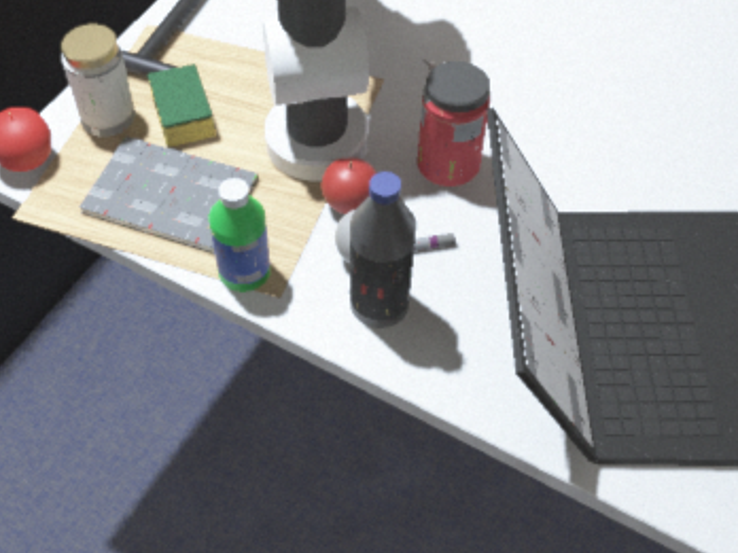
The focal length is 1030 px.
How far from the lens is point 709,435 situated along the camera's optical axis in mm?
1054

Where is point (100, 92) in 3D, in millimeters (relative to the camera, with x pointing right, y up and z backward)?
(-325, 224, -1224)

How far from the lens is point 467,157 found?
1.213 meters

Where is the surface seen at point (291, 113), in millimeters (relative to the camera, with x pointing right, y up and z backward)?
(-92, 193, -1212)

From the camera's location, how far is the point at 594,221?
3.979ft

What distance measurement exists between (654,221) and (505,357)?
0.834 ft

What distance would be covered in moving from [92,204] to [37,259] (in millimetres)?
810

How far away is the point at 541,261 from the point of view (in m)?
1.070

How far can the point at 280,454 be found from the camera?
190.3cm

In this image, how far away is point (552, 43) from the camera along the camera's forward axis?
55.41 inches

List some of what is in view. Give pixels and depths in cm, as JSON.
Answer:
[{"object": "bottle", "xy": [240, 238], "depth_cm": 107.7}, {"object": "sponge", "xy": [181, 104], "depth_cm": 127.1}, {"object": "book", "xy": [162, 191], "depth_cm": 122.6}, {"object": "laptop", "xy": [643, 329], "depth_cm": 112.6}]

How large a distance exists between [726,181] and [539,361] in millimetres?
460

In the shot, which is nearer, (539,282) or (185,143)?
(539,282)

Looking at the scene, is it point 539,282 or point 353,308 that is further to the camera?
point 353,308

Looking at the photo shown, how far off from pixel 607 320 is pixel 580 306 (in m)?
0.033

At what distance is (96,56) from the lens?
1.190 m

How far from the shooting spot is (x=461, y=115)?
1.156m
